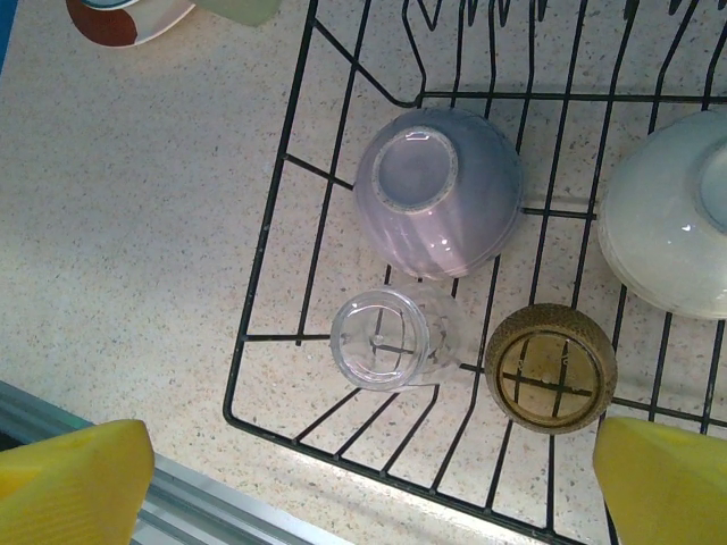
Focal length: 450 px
How far should you strafe to line up with the dish rack @ (257, 271) in meters? Answer in JSON. Use signs: + is right.
Answer: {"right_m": -0.065}
